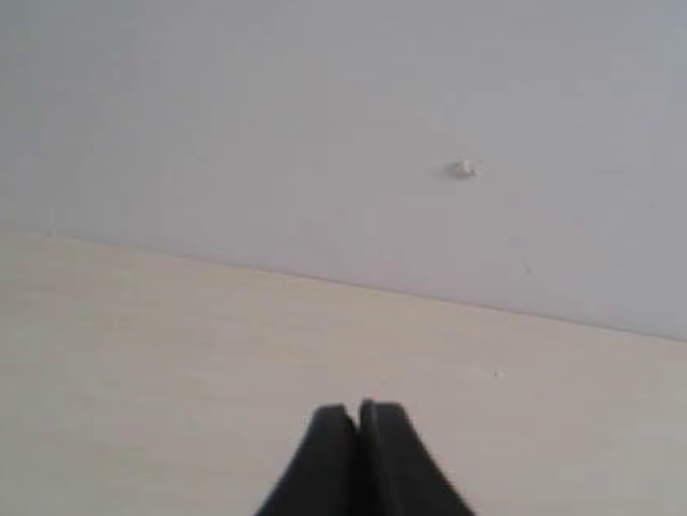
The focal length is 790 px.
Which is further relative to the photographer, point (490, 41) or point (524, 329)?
point (524, 329)

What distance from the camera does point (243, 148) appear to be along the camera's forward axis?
64.9cm

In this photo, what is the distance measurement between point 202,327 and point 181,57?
0.683 ft

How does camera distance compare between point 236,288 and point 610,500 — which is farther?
point 236,288

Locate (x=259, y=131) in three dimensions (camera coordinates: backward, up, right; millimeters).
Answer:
(-642, 102, -68)

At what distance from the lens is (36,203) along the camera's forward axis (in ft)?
2.228

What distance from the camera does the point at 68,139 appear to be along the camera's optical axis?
2.133 ft

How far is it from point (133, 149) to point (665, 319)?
19.23 inches

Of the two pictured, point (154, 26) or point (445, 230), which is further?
point (445, 230)

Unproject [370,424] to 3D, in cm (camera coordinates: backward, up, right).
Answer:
(-10.8, -2.3, 0.4)

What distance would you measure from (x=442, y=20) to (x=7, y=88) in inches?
13.47

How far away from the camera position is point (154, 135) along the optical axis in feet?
2.118

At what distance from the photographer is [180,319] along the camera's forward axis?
1.958ft

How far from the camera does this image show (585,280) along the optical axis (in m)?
0.703

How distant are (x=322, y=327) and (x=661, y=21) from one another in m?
0.342

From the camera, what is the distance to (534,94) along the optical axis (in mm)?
620

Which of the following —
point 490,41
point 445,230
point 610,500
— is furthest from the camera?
point 445,230

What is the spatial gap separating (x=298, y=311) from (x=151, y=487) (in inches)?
9.47

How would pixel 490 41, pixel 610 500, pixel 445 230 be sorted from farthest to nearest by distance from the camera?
pixel 445 230, pixel 490 41, pixel 610 500

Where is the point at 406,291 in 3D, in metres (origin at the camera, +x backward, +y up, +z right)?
(-0.713, -0.031, 0.057)

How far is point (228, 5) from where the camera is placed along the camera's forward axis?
59.3 cm

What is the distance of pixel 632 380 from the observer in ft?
2.118

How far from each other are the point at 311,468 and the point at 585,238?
2.049 ft
